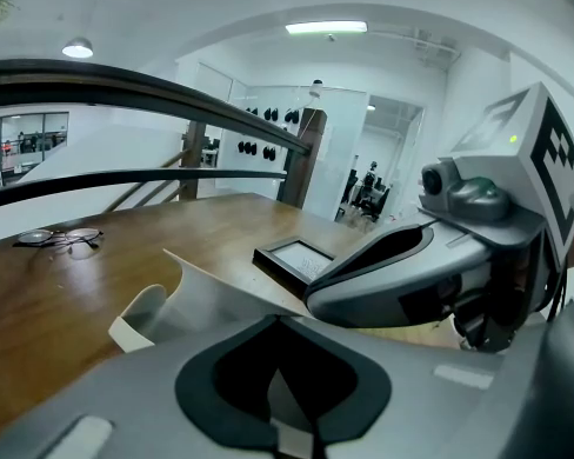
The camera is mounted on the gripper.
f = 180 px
I'd like to know the distance between pixel column 273, row 72 and pixel column 238, row 153. (in mm)
1847 mm
What's the as-the-crow-flies distance from pixel column 329, row 253 to pixel column 241, row 253 (mm)?
148 mm
Compute the depth of pixel column 241, row 253 in camera coordinates. (in mm)
256 mm
depth of pixel column 367, row 228
(in mm)
3643 mm
